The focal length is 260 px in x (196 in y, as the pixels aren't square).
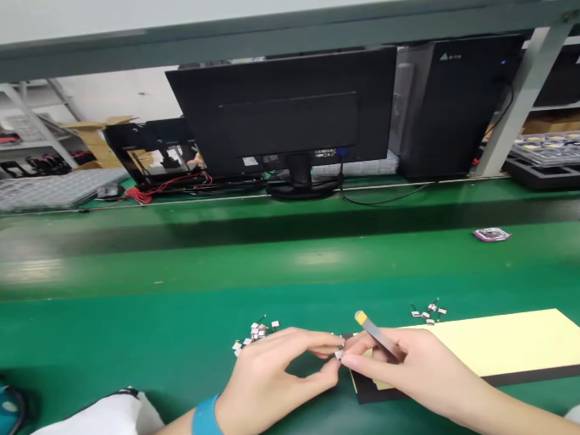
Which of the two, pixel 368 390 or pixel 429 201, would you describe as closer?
pixel 368 390

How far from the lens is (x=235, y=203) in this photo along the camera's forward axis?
705 mm

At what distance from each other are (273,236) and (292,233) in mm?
49

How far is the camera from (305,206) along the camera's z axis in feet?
2.132

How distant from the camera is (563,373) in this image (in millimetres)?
219

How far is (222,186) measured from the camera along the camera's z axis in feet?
2.530

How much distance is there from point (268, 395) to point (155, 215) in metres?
0.673

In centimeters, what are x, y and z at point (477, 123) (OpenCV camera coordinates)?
(41.3, -27.1, 58.4)

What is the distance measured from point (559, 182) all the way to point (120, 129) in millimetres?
1013

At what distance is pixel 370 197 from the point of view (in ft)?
2.040

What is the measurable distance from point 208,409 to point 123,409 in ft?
0.217

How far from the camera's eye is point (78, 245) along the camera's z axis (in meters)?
0.610

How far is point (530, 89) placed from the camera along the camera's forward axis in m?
0.517

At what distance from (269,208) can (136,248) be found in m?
0.314

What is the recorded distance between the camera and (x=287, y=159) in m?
0.676

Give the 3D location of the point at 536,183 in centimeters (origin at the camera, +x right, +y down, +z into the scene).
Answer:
(55.9, -10.1, 57.1)

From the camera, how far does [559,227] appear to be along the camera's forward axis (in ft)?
1.428

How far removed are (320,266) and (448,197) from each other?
0.409 metres

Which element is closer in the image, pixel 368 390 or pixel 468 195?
pixel 368 390

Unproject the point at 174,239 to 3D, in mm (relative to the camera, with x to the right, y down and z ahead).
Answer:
(-267, 72, 627)
